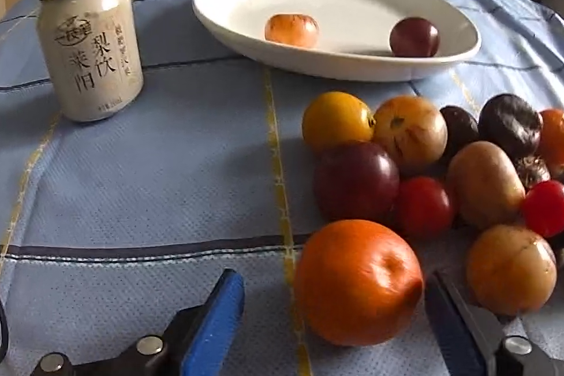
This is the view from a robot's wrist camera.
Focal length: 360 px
**Question:** If your gaze crosses the photo side to side and lands on the can at x=87, y=34 earlier than the large orange mandarin at x=357, y=275, which edge is it heading toward, left or right?
**Answer:** Right

**Question:** Would nudging the large orange mandarin at x=357, y=275 leftward in the camera's view give it more room from the can at x=87, y=34?
**Answer:** No

**Question:** If the picture were flipped upside down, would the can at x=87, y=34 be below the large orange mandarin at x=357, y=275?
**Answer:** Yes

